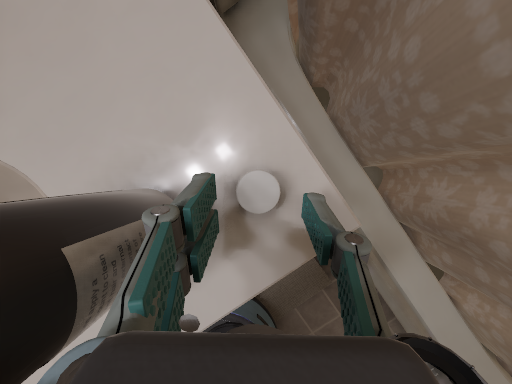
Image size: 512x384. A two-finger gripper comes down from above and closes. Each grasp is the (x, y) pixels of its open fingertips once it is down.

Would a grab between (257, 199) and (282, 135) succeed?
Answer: No

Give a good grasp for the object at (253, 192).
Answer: [[227, 185], [290, 195]]

